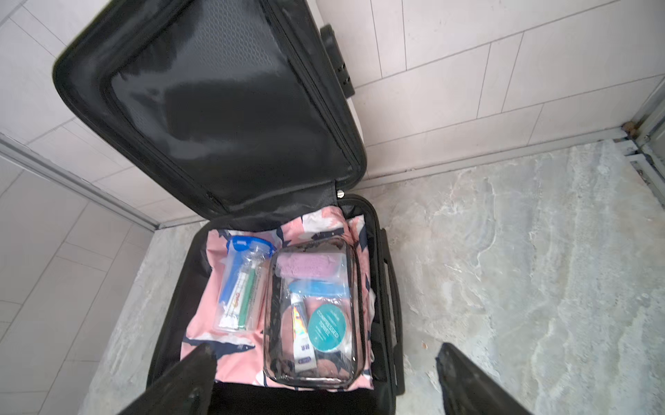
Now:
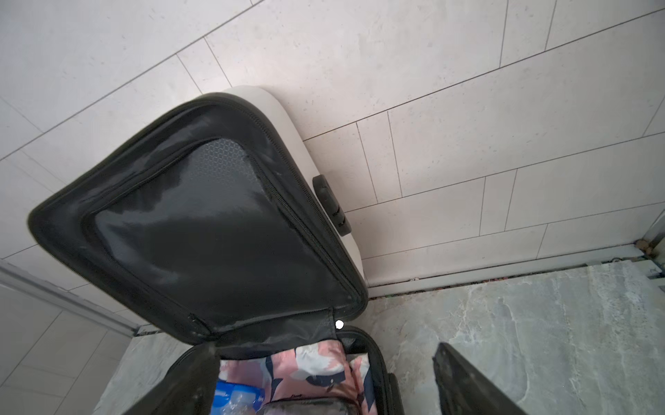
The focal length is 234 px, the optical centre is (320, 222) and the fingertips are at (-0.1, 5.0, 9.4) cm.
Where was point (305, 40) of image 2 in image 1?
out of view
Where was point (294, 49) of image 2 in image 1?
out of view
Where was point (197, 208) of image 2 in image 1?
[211, 61]
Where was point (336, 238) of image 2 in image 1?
[341, 97]
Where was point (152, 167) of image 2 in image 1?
[166, 9]
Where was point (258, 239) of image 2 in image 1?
[269, 100]
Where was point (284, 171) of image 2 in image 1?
[293, 10]
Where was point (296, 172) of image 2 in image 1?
[305, 9]
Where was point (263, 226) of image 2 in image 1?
[273, 83]
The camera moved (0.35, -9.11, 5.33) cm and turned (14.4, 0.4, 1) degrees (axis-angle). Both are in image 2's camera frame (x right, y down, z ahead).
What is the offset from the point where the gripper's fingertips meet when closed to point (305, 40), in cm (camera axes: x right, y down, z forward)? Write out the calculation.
Match in image 1: out of view, so can't triangulate
Depth by eye ≈ 22.9 cm
Right of the camera ≈ -1.5 cm
Down from the camera ≈ -16.8 cm
Offset = (right, down, depth) - fingertips = (-1.5, -16.8, 22.9) - (-0.1, 5.0, 9.4) = (-1.4, -21.8, 13.5) cm
Between the fingers? no
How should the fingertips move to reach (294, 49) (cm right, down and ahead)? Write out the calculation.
Match in image 1: out of view, so can't triangulate
Depth by eye ≈ 23.5 cm
Right of the camera ≈ -2.6 cm
Down from the camera ≈ -16.4 cm
Offset = (right, down, depth) - fingertips = (-2.6, -16.4, 23.5) - (-0.1, 5.0, 9.4) = (-2.5, -21.4, 14.1) cm
Between the fingers? no
